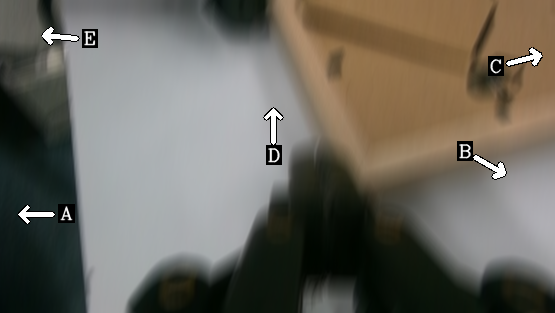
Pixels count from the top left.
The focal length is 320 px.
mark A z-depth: 7.1 in
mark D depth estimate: 5.8 in
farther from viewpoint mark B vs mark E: Mark E
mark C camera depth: 5.9 in
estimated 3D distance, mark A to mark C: 11.3 in
